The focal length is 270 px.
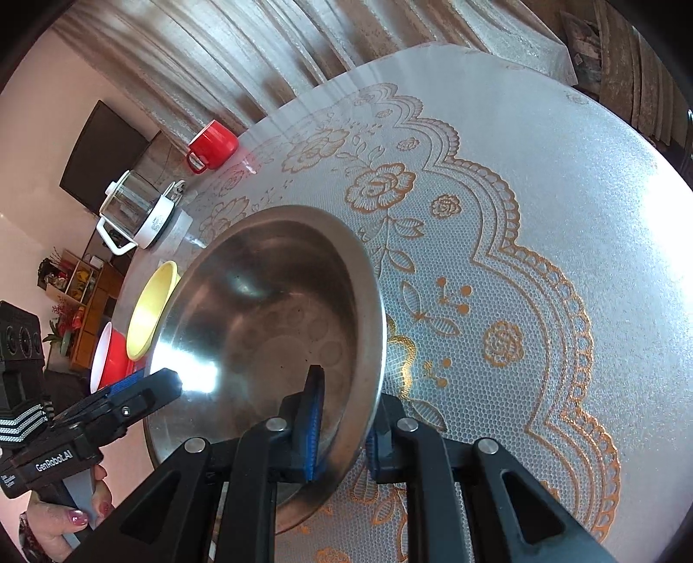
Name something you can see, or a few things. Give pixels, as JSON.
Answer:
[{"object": "round table", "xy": [563, 182]}]

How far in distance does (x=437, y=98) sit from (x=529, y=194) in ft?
0.615

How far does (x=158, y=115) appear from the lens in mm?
1091

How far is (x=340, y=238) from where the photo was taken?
0.113m

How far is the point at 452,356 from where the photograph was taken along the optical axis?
4.53 inches

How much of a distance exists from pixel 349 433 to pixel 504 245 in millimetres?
121

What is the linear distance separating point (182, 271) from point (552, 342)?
39.3cm

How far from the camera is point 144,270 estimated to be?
0.458m

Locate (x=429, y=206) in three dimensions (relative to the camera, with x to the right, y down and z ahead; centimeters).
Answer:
(5.8, -6.3, 16.1)

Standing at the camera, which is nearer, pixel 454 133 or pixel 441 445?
pixel 441 445

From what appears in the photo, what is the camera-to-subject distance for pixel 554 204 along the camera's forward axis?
0.373 ft

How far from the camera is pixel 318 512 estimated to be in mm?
108

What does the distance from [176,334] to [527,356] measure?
205mm

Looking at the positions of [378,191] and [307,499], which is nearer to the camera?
[307,499]

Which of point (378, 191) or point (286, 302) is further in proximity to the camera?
point (378, 191)

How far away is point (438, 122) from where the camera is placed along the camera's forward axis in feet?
0.652

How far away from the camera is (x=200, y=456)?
2.39 inches

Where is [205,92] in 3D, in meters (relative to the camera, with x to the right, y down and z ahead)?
(-0.822, -1.272, 1.086)
